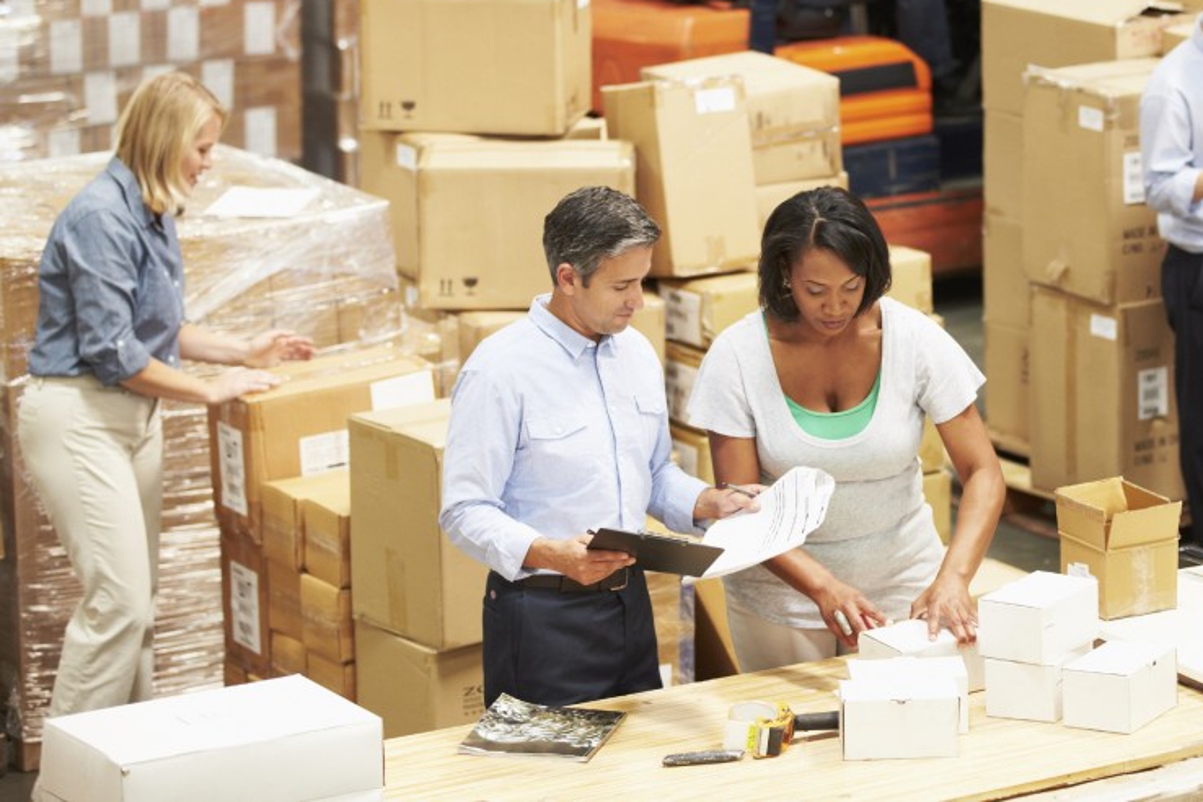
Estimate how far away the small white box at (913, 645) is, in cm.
718.3
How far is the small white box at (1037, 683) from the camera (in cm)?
699.2
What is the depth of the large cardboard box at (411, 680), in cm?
901.2
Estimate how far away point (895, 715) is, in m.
6.728
